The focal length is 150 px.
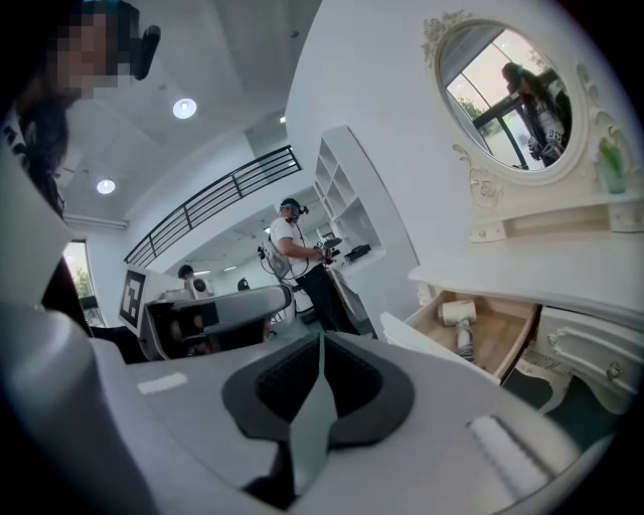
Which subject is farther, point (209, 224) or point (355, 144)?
point (209, 224)

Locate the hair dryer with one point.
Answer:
[460,321]

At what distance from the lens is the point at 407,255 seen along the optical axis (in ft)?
3.770

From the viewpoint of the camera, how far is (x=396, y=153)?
31.40 inches

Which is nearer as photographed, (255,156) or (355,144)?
(355,144)

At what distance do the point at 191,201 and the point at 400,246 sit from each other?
4.667 metres

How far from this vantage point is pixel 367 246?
5.051 feet

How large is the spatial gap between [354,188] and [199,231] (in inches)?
148.50

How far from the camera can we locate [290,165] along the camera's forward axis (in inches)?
129.14

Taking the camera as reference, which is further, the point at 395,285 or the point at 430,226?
the point at 395,285

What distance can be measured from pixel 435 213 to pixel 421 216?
0.430 ft

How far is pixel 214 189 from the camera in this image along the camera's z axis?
123.41 inches

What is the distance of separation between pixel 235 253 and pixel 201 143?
11.103 ft

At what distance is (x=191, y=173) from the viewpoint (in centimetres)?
302.9

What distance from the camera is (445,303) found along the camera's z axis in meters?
0.398

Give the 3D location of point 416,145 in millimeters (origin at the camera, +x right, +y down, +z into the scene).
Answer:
(499, -607, 635)

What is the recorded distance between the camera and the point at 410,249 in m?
1.151

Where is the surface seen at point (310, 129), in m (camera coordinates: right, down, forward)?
(-0.182, -1.770, 1.723)
